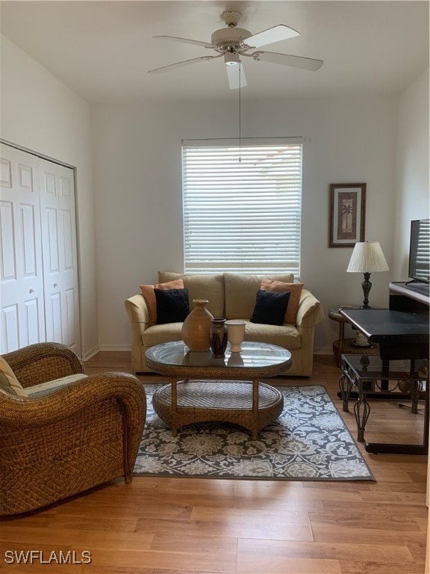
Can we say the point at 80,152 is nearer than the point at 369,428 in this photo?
No

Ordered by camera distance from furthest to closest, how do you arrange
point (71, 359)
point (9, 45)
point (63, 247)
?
point (63, 247), point (9, 45), point (71, 359)

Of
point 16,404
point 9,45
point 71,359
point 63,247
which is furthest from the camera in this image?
point 63,247

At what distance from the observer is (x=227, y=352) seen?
3.02 meters

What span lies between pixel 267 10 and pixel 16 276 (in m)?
2.68

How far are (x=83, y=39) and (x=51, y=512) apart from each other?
10.4 ft

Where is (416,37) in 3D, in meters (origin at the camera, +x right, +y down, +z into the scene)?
(1.52, -1.87, 3.09)

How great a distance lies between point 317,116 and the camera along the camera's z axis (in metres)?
4.51

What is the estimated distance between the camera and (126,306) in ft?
12.9

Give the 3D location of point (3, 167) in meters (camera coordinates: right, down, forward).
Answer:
(-1.60, -0.91, 3.11)

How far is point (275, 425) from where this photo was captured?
2936 mm

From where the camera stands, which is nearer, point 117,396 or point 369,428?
point 117,396

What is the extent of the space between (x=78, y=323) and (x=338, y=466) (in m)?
3.13

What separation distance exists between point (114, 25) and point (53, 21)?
41 cm

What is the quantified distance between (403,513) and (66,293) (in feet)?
11.3

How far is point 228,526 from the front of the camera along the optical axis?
6.33 ft

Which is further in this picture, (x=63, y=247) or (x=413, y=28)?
(x=63, y=247)

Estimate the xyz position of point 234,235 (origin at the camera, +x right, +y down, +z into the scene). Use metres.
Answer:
(0.23, -0.59, 4.77)

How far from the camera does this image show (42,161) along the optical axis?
3691mm

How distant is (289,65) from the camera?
285cm

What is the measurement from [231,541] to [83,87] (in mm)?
4129

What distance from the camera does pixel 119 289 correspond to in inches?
191

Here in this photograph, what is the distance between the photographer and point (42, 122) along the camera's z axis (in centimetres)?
365
